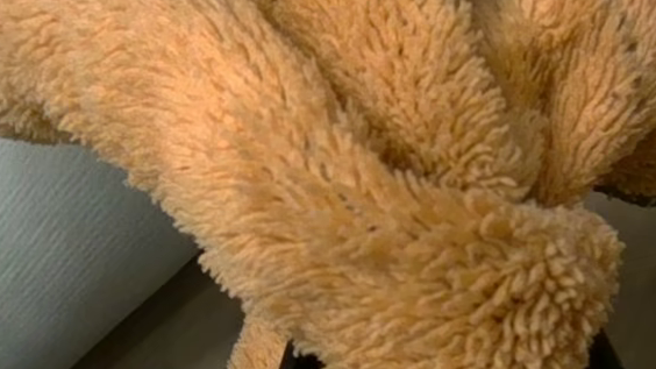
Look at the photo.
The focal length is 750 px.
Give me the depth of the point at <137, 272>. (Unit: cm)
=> 27.3 cm
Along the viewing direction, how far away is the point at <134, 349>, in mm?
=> 381 mm
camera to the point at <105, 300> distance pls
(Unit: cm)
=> 27.7 cm
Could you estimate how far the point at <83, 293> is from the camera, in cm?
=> 27.2 cm
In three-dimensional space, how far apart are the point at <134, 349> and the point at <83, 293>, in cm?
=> 11.9 cm
